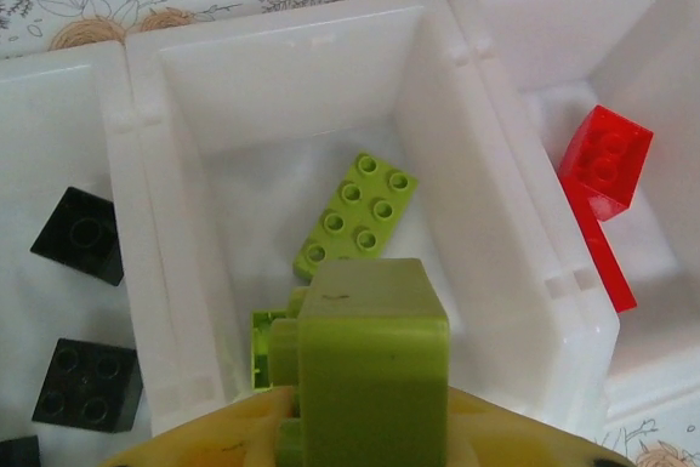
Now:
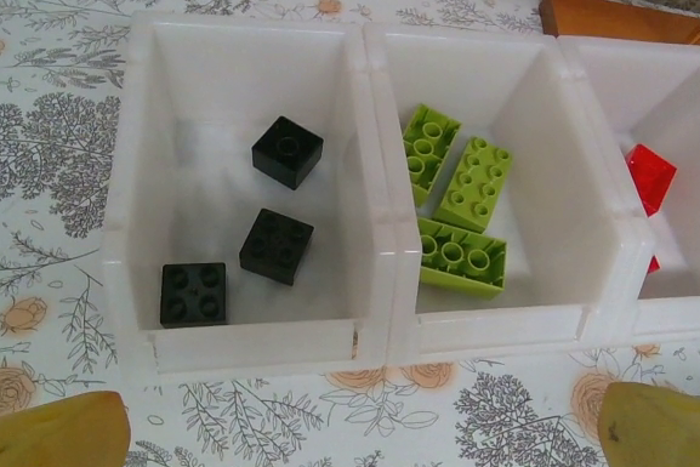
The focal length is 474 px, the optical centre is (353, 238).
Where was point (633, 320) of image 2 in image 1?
[601, 412]
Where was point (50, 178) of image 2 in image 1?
out of view
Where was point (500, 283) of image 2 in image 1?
hidden
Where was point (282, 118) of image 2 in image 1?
[71, 190]
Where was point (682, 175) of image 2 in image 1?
[663, 135]
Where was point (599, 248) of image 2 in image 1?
[535, 335]
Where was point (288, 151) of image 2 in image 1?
[86, 240]
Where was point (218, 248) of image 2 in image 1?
[24, 392]
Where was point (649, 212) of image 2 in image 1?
[619, 210]
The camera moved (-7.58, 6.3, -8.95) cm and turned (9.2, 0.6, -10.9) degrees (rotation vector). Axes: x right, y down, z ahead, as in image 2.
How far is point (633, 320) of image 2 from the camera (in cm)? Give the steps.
Match in image 1: (601, 412)
Lens distortion: small
With the camera's turn undone = (601, 412) rotated by (-9.2, -0.6, 10.9) degrees = (568, 552)
Disparity in y = 552 - 320 = 232 px
Pixels from centre = 552 - 238 = 314 px
Depth = (focal length * move down - pixels from centre * move ahead) / disparity = (474 * 6.3 - 314 * (-8.95)) / 232 = (2986.2 - (-2810.3)) / 232 = 5796.5 / 232 = 25.0 cm
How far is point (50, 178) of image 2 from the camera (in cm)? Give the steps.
Match in image 1: out of view, so can't triangulate
Depth ≈ 27.8 cm
